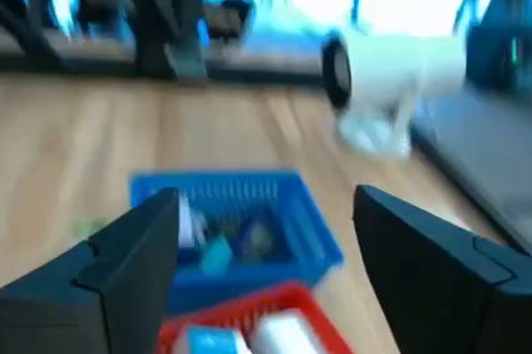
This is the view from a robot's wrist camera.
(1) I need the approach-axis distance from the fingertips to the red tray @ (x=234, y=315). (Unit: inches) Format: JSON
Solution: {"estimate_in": 4.2}
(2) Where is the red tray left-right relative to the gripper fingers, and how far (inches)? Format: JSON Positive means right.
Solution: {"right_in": -0.5}
